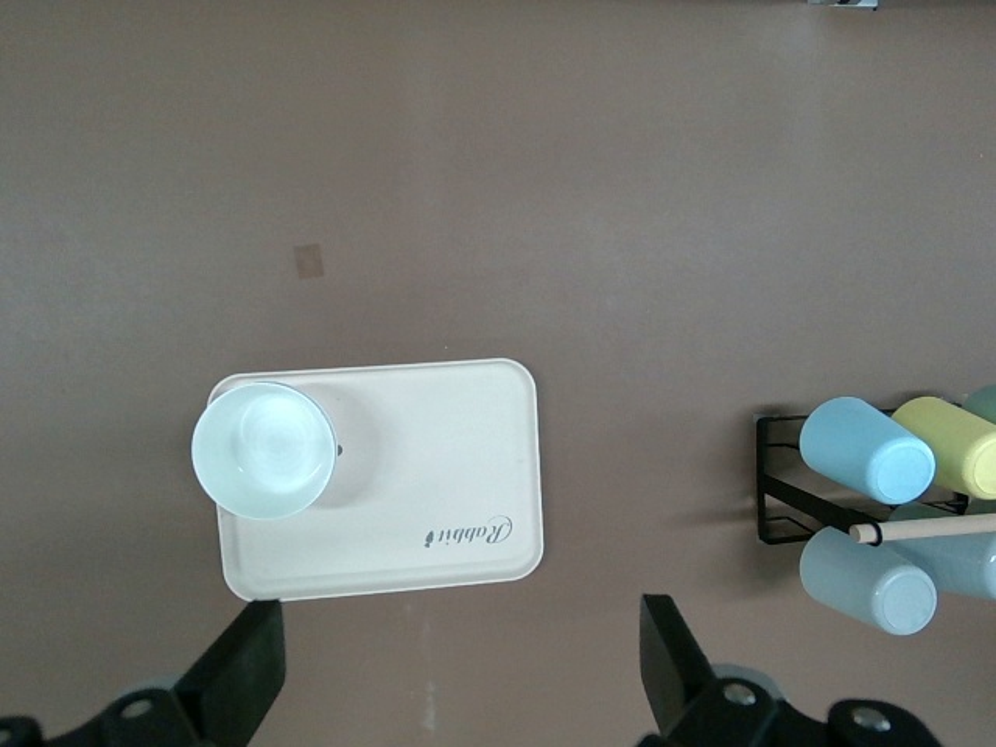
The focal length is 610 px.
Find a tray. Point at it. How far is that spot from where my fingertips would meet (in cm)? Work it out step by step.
Where the fingertips would meet: at (465, 608), depth ≈ 16.4 cm
Tray: at (430, 505), depth ≈ 59.1 cm
Ahead = object depth − fingertip depth = 59.1 − 16.4 = 42.7 cm
Right of the fingertips ≈ -6.1 cm
Down from the fingertips ≈ 6.0 cm
Straight-line distance = √(ahead² + right² + down²) = √(42.7² + (-6.1)² + 6.0²) = 43.5 cm
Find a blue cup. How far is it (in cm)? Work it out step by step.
Pixel: (852, 442)
Opposite edges: (850, 488), (886, 416)
Apparent size = √((886 − 850)² + (488 − 416)²) = 80 px
Actual size ≈ 6.6 cm
Depth = focal length × actual size ÷ apparent size = 610 × 6.6 ÷ 80 = 50.3 cm
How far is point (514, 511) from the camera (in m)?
0.60
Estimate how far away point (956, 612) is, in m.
0.66
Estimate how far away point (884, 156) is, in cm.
60.8
